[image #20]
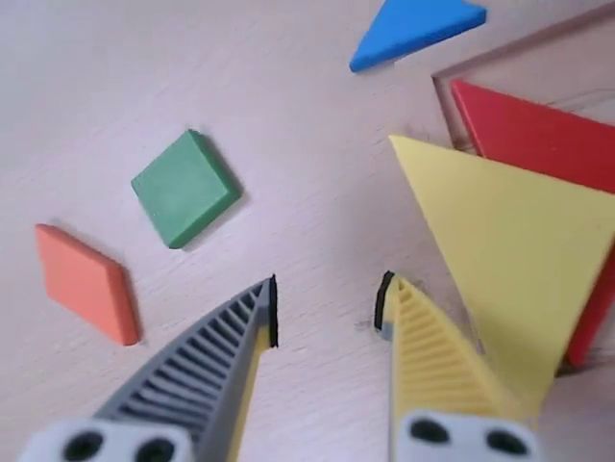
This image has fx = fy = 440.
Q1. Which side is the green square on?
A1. Left.

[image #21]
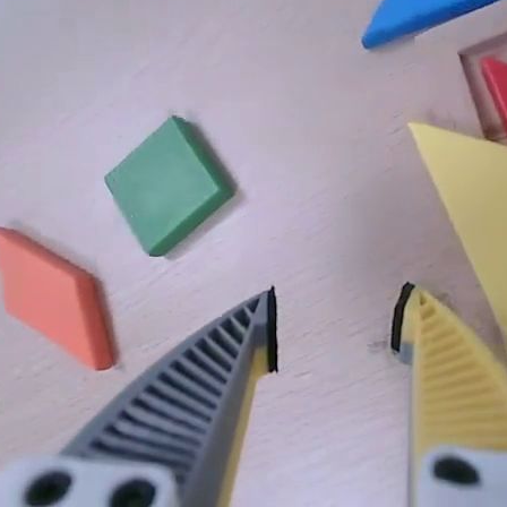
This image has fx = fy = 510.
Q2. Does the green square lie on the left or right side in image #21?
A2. Left.

